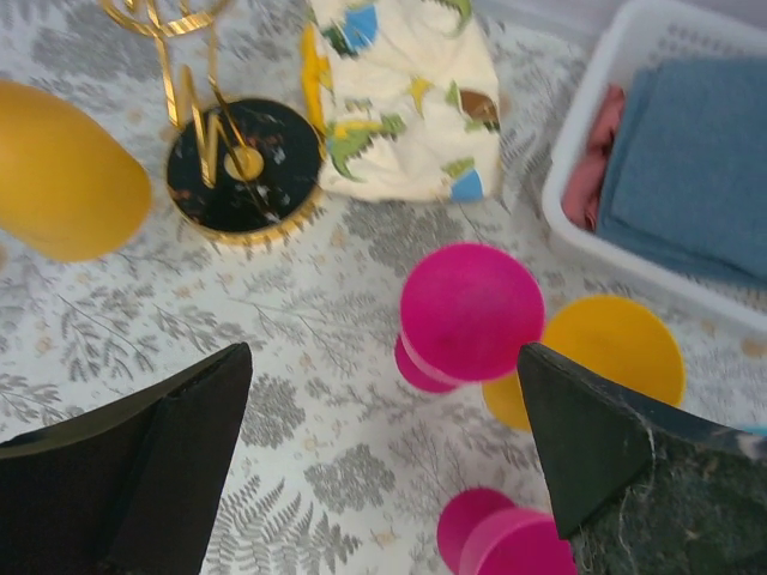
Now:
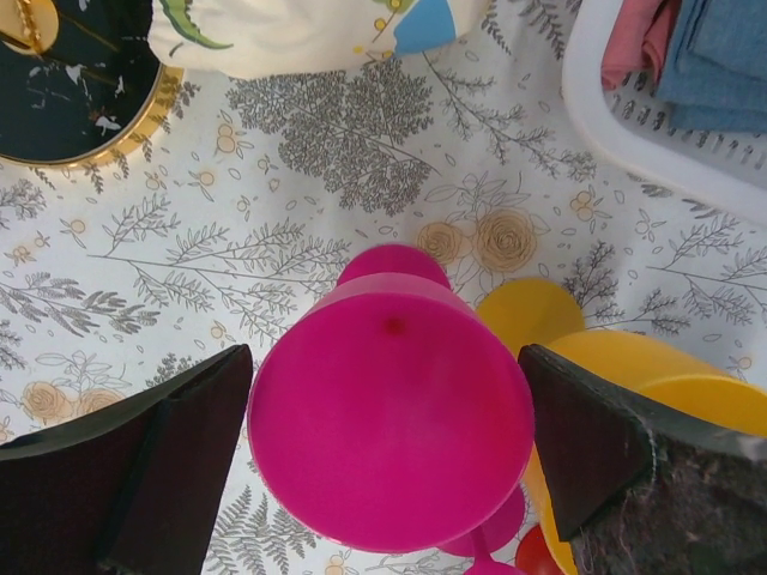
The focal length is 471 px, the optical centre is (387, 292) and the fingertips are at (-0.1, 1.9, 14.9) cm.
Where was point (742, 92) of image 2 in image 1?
[643, 242]
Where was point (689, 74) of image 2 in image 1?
[611, 228]
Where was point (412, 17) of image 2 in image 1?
[461, 182]
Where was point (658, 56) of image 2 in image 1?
[593, 218]
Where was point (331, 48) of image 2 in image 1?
[418, 189]
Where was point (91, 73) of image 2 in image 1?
[271, 192]
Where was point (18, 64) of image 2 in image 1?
[232, 183]
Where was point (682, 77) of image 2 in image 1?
[608, 229]
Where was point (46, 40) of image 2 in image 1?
[252, 174]
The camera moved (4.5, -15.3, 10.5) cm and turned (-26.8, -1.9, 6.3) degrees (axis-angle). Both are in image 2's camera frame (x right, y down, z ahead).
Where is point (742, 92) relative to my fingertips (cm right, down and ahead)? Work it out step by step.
Match in image 1: (643, 242)
Lens distortion: small
Corrected for the turn = (643, 242) rotated by (26.8, 1.9, -6.3) degrees = (697, -55)
Disparity in y = -55 - 92 = -147 px
Pixels from centre = -55 - 292 = -347 px
Depth = (focal length * move down - pixels from centre * move ahead) / disparity = (471 * (-15.3) - (-347) * 10.5) / (-147) = (-7206.3 - (-3643.5)) / (-147) = -3562.8 / (-147) = 24.2 cm
Right of the camera ≈ 18.5 cm
Down from the camera ≈ -10.5 cm
From the fingertips = (right, down, depth) - fingertips = (18.5, -10.5, 24.2) - (-0.1, 1.9, 14.9) = (18.6, -12.4, 9.3) cm
Between the fingers? no
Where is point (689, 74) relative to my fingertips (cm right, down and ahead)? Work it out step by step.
Match in image 1: (611, 228)
Lens distortion: small
Corrected for the turn = (611, 228) rotated by (26.8, 1.9, -6.3) degrees = (659, -70)
Disparity in y = -70 - 74 = -144 px
Pixels from centre = -70 - 292 = -362 px
Depth = (focal length * move down - pixels from centre * move ahead) / disparity = (471 * (-15.3) - (-362) * 10.5) / (-144) = (-7206.3 - (-3801)) / (-144) = -3405.3 / (-144) = 23.6 cm
Right of the camera ≈ 15.3 cm
Down from the camera ≈ -11.2 cm
From the fingertips = (right, down, depth) - fingertips = (15.3, -11.2, 23.6) - (-0.1, 1.9, 14.9) = (15.4, -13.1, 8.7) cm
Between the fingers? no
